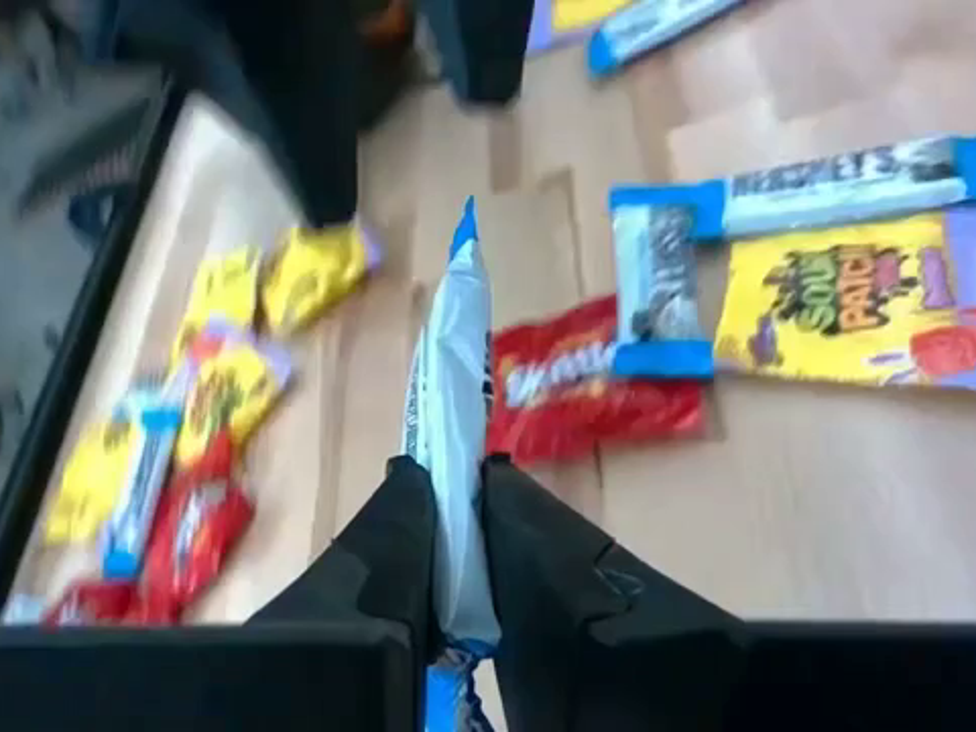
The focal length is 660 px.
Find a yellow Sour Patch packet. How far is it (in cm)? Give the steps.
Pixel: (328, 257)
Endpoints: (262, 304), (362, 230)
Apparent size = √((362 − 262)² + (304 − 230)²) = 124 px
Real size ≈ 7.2 cm
Distance from the camera = focal length × real size / apparent size = 660 × 7.2 / 124 = 38.3 cm
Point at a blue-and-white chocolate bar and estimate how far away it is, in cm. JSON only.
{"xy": [928, 173], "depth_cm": 21.9}
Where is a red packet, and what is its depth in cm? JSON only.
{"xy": [566, 409], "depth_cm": 24.4}
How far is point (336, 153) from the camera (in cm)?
16.2
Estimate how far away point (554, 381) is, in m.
0.251
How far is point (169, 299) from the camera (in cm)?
46.5
